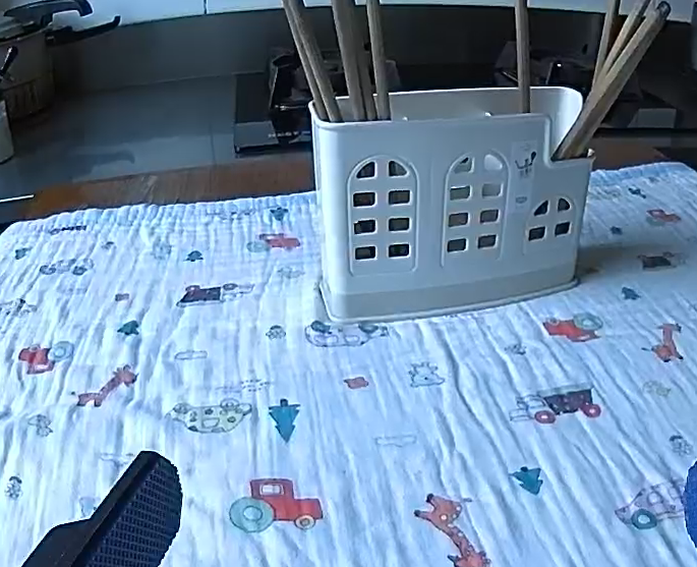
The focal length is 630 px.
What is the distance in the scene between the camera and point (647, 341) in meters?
0.391

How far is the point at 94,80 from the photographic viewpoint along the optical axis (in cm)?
109.6

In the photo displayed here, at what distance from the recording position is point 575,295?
44.9 cm

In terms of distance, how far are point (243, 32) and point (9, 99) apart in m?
0.454

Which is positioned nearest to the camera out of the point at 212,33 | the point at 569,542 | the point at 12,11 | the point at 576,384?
the point at 569,542

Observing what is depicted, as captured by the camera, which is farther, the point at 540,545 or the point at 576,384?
the point at 576,384

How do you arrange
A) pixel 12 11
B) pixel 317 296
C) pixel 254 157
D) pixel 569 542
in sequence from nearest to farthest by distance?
pixel 569 542
pixel 317 296
pixel 254 157
pixel 12 11

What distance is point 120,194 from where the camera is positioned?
646 mm

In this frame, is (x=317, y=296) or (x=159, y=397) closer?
(x=159, y=397)

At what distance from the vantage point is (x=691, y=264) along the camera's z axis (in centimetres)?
48.5

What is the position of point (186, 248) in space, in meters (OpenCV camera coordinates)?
(-0.141, -0.030, 0.532)

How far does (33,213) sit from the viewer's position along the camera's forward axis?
2.036ft

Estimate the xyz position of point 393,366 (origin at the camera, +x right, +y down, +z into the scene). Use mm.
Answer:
(28, 52, 390)

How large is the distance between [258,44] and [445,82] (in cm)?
36.5

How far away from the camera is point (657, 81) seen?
1.127 m

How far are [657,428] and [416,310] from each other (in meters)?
0.182

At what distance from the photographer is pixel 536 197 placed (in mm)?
408

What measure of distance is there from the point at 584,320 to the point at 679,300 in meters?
0.091

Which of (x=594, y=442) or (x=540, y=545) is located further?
(x=594, y=442)

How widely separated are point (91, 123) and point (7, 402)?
2.196 feet

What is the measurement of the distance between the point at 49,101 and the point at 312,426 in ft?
3.042

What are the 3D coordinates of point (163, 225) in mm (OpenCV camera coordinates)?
(-176, -54, 574)

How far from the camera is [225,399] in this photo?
0.366m
